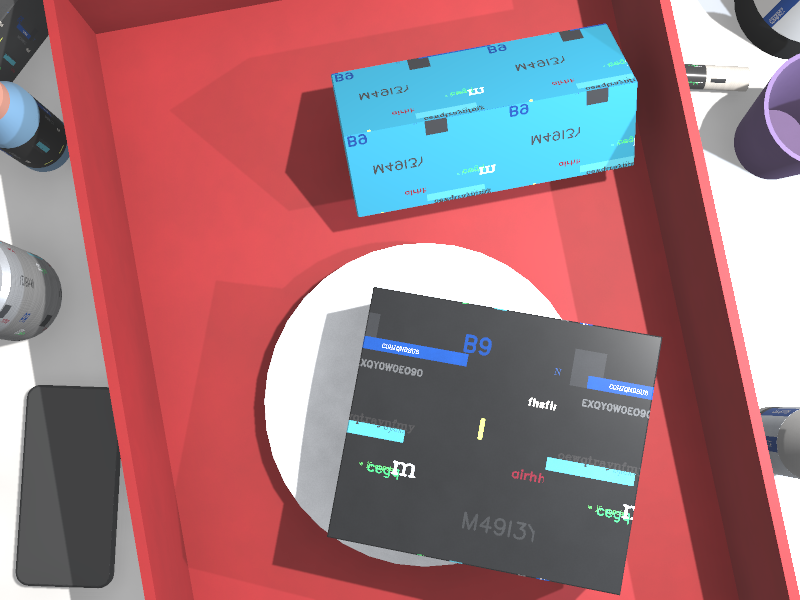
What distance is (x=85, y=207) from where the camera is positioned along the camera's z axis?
0.725 metres

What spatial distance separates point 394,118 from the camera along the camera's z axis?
75.3 cm

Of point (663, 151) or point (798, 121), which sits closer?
point (663, 151)

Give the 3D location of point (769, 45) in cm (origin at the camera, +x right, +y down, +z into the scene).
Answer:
(27.5, -18.9, 84.6)

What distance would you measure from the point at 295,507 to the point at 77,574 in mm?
162

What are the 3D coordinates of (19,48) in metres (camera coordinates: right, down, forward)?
(-0.277, -0.183, 0.829)

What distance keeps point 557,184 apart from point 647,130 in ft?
0.248

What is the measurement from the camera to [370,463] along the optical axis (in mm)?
733

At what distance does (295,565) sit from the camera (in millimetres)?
822

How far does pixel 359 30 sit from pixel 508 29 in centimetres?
11.2

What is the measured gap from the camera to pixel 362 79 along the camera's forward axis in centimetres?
78.8

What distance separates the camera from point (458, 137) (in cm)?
76.1

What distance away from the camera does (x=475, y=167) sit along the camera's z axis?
78.1 centimetres

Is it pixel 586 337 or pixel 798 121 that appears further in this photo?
pixel 798 121

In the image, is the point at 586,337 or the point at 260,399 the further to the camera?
the point at 260,399

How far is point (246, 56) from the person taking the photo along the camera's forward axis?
854 millimetres

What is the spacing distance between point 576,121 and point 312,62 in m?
0.212
